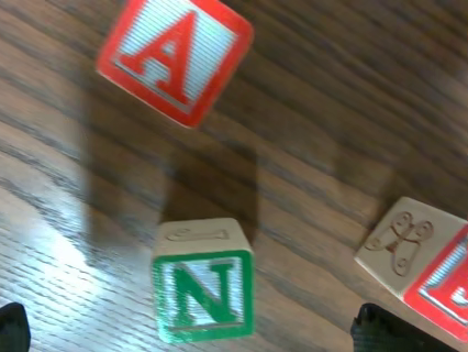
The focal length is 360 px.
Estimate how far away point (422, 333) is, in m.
0.075
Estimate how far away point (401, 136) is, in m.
0.125
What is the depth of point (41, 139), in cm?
12.2
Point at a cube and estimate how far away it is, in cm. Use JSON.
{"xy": [203, 257], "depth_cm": 10.2}
